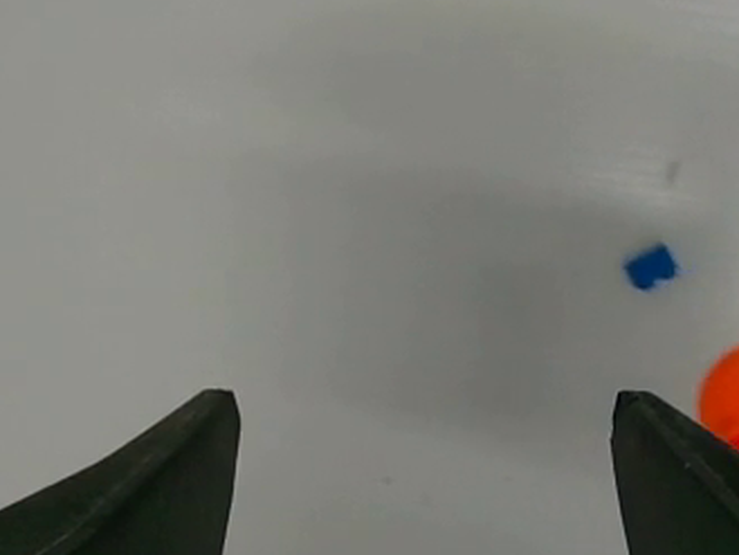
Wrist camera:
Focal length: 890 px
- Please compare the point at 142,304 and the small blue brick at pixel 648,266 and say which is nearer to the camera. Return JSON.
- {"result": "small blue brick at pixel 648,266"}
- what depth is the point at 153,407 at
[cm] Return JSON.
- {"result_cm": 37.9}
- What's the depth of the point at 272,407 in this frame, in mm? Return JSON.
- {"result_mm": 358}
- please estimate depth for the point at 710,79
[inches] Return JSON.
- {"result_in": 11.3}
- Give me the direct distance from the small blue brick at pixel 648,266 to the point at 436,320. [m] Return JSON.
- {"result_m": 0.080}
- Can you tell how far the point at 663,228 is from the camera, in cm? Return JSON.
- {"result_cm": 29.7}
